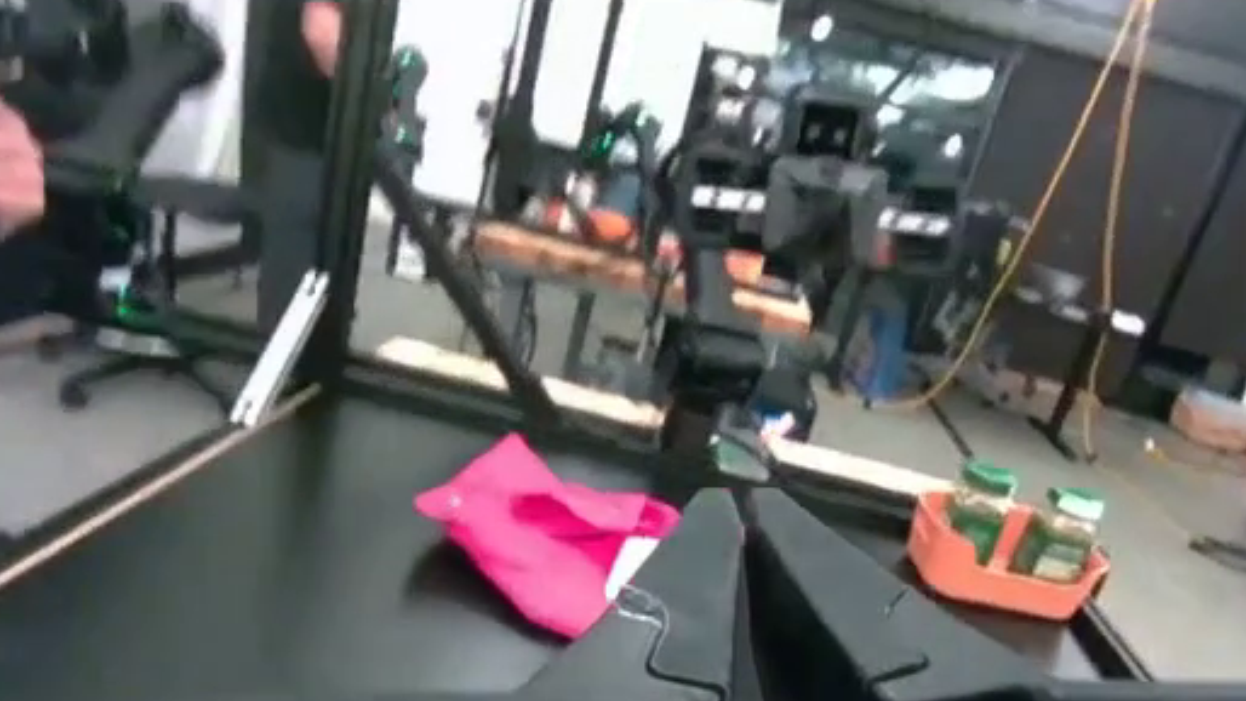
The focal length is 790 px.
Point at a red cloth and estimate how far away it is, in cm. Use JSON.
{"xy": [541, 529], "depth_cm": 55.9}
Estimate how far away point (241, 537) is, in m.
0.533
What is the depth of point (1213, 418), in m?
4.555
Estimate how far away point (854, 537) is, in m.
0.758
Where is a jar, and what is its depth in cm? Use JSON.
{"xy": [987, 483], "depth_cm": 66.9}
